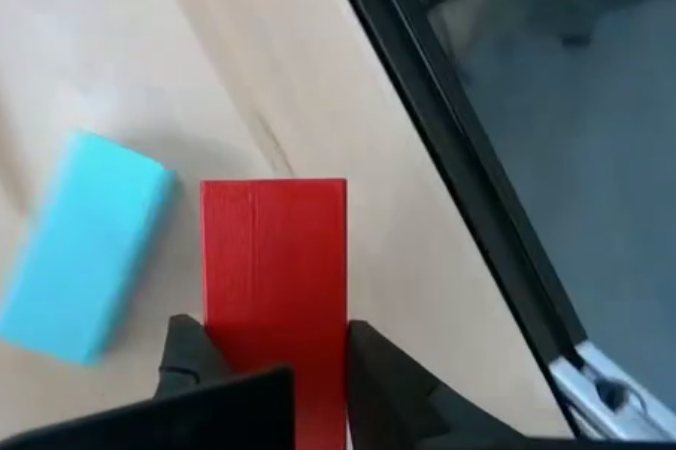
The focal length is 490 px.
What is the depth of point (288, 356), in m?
0.099
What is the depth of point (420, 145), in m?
0.168
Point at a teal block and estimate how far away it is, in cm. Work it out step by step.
Location: (84, 251)
Endpoints: (40, 351), (129, 151)
Span in the image = sqrt((129 - 40)**2 + (351 - 151)**2) = 219 px
Physical span ~ 6.0 cm
Depth = focal length * physical span / span in the image = 490 * 6.0 / 219 = 13.4 cm
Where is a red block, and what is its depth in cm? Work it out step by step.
Location: (273, 221)
Endpoints: (205, 318), (345, 318)
Span in the image = 345 - 205 = 140 px
Physical span ~ 2.8 cm
Depth = focal length * physical span / span in the image = 490 * 2.8 / 140 = 9.8 cm
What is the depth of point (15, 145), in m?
0.146
